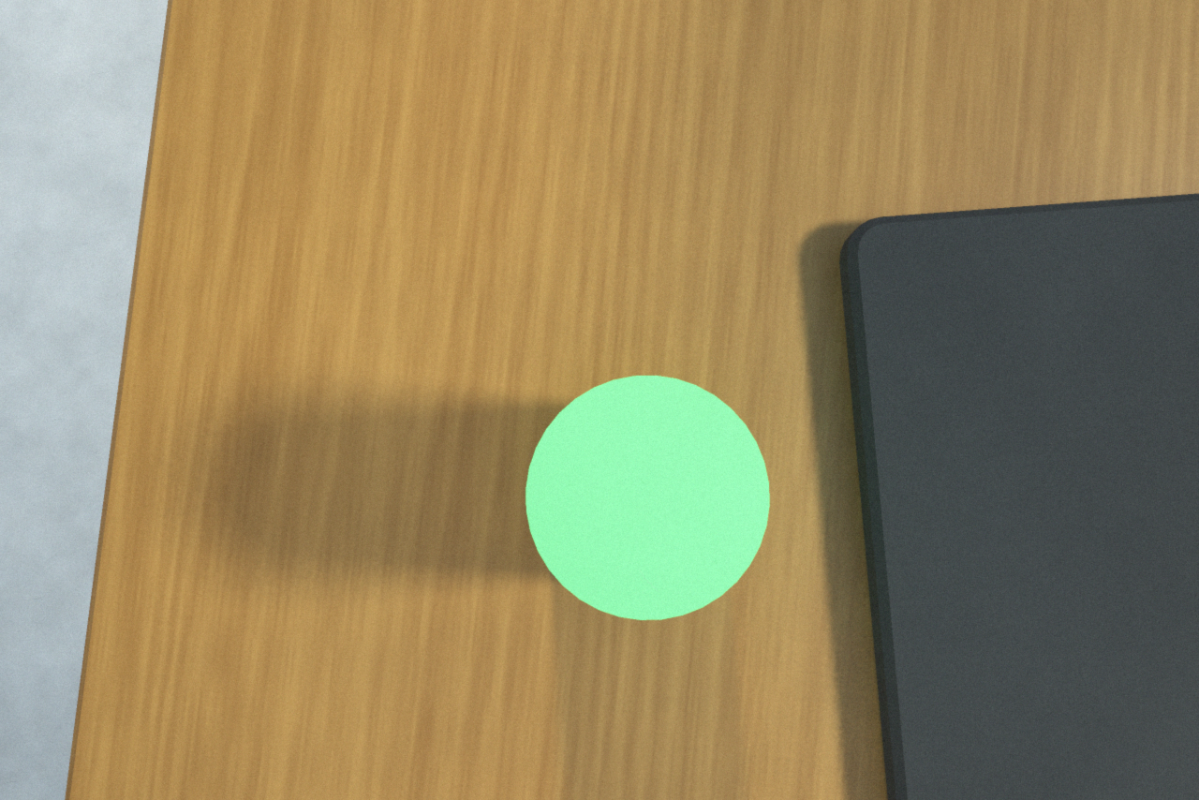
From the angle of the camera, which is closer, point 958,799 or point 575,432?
point 575,432

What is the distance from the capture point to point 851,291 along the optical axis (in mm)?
253

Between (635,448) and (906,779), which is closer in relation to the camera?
(635,448)

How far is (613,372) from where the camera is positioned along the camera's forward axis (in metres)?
0.262

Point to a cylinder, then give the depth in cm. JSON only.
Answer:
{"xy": [647, 497], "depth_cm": 18.5}

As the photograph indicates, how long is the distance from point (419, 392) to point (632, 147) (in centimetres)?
7.6

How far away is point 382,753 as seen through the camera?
25.6 centimetres

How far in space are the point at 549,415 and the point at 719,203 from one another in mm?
64

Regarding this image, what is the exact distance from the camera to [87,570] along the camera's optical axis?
948 mm

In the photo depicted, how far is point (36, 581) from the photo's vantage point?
947mm

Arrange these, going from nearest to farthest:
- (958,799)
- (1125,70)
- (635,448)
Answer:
(635,448) < (958,799) < (1125,70)

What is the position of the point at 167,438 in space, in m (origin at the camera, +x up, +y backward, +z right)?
(-0.009, -0.261, -0.100)

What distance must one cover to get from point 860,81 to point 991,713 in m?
0.147

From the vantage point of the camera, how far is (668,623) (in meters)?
0.258

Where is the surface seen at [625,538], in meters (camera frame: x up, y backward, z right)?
(-0.023, -0.185, 0.004)

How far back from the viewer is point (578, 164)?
0.870ft

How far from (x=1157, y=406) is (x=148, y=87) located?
3.056 ft

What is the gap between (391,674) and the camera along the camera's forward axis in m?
0.257
